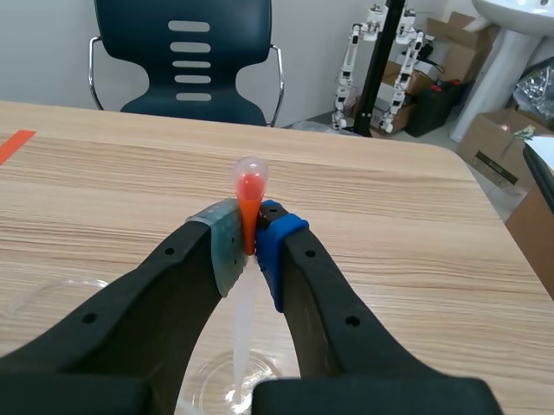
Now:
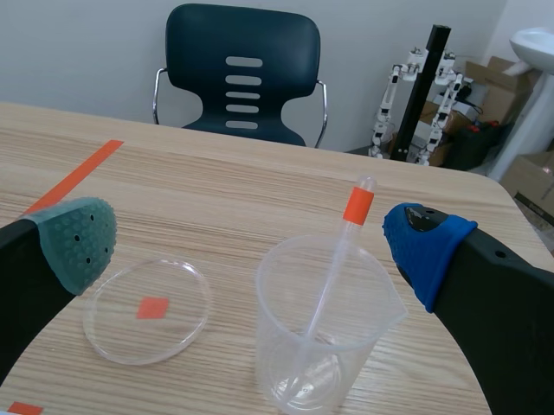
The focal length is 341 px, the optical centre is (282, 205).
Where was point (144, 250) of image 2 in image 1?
[56, 268]
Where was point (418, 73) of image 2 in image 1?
[379, 33]
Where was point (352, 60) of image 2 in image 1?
[310, 20]
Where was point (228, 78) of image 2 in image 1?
[173, 45]
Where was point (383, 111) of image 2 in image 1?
[344, 74]
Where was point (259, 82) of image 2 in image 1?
[208, 49]
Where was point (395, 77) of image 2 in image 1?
[355, 37]
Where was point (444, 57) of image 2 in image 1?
[404, 14]
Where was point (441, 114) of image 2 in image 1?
[403, 75]
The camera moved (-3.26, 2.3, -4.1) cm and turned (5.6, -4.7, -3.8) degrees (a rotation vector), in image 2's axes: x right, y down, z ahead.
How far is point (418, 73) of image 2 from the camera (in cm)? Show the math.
Same point in image 1: (379, 33)
Lens distortion: small
Corrected for the turn = (379, 33) rotated by (-5.6, 4.7, 3.8) degrees = (415, 76)
Parallax in x = 415 − 418 = -3 px, too small to triangulate
Depth by eye ≈ 148.3 cm
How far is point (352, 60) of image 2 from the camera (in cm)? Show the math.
Same point in image 1: (310, 20)
Lens distortion: small
Corrected for the turn = (310, 20) rotated by (-5.6, 4.7, 3.8) degrees = (347, 62)
Parallax in x = 347 − 352 = -5 px, too small to triangulate
Depth by eye ≈ 150.9 cm
